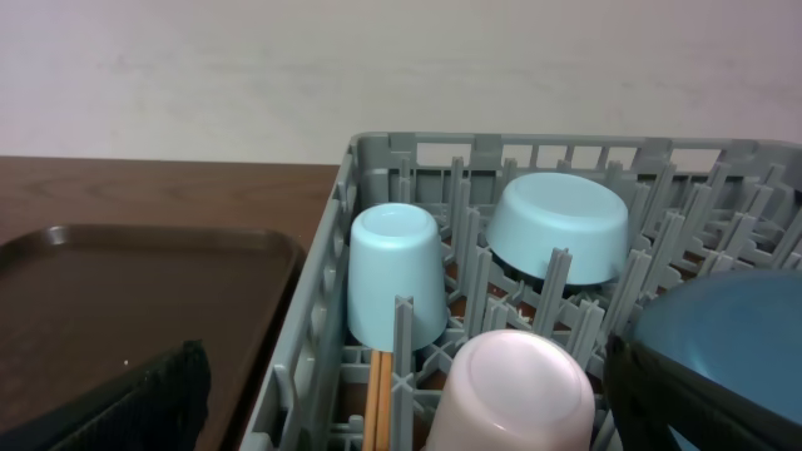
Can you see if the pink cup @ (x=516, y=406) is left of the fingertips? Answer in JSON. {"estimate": false}
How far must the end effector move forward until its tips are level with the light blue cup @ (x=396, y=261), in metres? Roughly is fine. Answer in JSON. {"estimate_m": 0.15}
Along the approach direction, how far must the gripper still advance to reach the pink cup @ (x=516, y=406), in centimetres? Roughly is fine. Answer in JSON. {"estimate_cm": 4}
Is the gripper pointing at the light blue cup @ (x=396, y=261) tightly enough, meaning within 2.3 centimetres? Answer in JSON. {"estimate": false}
